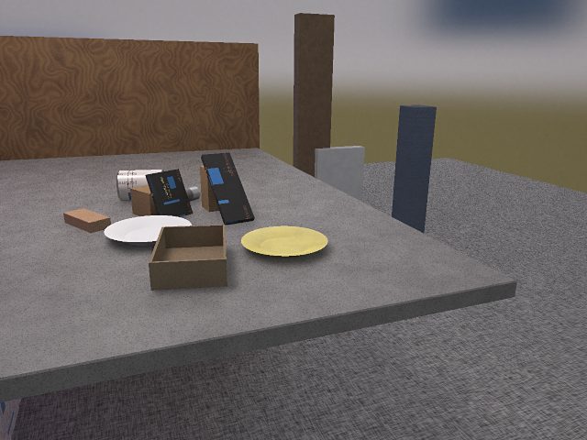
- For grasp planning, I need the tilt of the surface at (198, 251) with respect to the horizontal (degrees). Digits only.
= 1
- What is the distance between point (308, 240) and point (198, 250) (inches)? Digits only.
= 8.0
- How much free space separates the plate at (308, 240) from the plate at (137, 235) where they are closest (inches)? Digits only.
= 4.3
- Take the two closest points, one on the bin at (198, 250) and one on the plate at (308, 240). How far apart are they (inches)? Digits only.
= 1.1
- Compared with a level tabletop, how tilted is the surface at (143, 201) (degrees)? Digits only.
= 90
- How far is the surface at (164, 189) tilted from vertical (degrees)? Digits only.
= 24
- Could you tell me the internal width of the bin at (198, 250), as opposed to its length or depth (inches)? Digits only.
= 4.1
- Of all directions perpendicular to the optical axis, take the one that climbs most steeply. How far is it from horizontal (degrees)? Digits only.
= 72
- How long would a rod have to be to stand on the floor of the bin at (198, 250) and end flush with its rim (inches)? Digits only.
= 1.6
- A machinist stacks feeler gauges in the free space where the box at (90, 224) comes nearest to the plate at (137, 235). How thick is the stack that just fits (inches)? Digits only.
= 1.0
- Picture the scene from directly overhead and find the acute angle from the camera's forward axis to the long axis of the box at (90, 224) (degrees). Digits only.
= 52
